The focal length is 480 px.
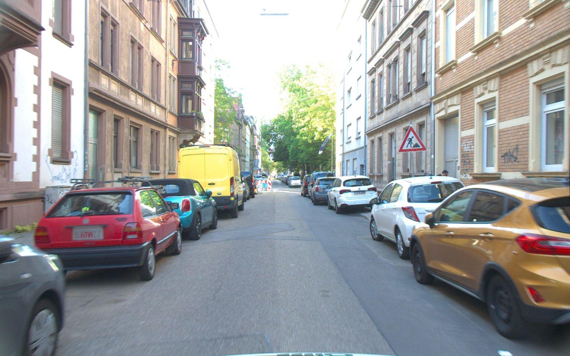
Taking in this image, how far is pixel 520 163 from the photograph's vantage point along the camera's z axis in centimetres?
1183

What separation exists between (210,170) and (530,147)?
9.90 m

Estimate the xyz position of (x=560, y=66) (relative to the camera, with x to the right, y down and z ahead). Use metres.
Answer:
(5.72, -2.19, 10.14)

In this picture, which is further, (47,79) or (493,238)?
(47,79)

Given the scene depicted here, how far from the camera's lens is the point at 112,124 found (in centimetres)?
1782

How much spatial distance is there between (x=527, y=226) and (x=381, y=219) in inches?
265

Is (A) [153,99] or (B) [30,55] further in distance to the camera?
(A) [153,99]

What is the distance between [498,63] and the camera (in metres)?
12.8

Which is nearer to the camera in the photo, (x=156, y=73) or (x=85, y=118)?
(x=85, y=118)

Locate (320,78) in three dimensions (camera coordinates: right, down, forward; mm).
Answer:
(3690, -10950, 56702)

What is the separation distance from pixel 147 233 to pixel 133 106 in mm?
14562

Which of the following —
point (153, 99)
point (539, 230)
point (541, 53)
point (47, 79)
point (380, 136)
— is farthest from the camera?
point (380, 136)

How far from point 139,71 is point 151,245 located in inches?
653

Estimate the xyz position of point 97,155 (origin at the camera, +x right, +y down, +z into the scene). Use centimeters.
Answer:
(-678, -66, 1693)

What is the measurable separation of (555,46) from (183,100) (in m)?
25.1

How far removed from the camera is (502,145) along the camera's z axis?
12.7 meters

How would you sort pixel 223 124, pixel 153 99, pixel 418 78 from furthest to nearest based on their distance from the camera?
pixel 223 124, pixel 153 99, pixel 418 78

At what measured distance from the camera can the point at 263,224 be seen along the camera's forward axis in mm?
14935

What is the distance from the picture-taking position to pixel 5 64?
34.3 feet

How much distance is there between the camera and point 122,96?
18893mm

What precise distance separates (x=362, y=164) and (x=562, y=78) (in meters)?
23.4

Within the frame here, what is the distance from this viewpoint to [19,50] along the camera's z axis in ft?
31.8

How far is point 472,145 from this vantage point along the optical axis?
14730 millimetres
